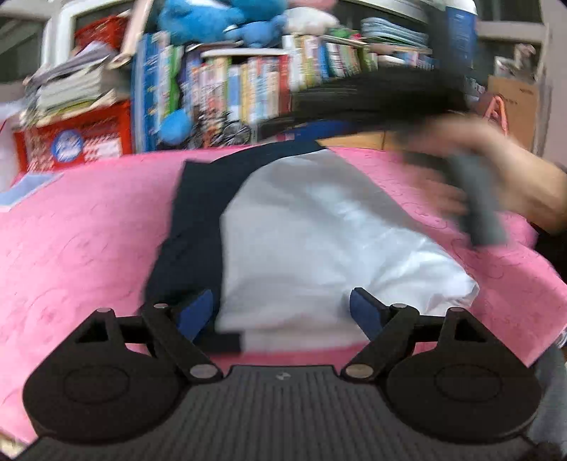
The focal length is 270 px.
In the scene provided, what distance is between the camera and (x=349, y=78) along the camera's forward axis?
0.135 m

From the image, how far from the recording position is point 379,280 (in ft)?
0.524

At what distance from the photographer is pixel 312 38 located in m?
0.522

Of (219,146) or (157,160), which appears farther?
(219,146)

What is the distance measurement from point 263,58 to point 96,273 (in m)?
0.545

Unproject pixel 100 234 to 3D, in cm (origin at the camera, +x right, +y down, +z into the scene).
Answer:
(-18.9, 0.4, 22.8)

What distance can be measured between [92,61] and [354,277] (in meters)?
0.606

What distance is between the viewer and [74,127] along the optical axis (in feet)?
1.367

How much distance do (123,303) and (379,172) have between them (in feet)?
1.454

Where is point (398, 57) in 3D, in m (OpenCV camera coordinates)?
(0.311, -0.467, 0.549)

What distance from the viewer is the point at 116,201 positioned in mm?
301

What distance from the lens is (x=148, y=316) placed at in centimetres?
8.4

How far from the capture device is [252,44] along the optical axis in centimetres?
48.6

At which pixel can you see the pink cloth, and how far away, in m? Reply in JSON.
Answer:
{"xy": [88, 231], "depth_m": 0.233}

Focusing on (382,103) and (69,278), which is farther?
(69,278)

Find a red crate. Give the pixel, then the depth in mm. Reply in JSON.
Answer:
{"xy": [82, 141], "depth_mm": 439}

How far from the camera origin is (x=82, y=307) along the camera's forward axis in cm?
14.4

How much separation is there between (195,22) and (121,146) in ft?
1.028

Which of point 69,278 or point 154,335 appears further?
point 69,278
